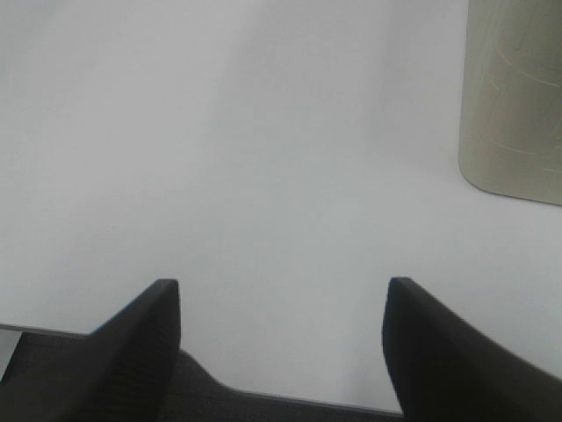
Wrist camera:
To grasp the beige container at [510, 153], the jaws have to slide right.
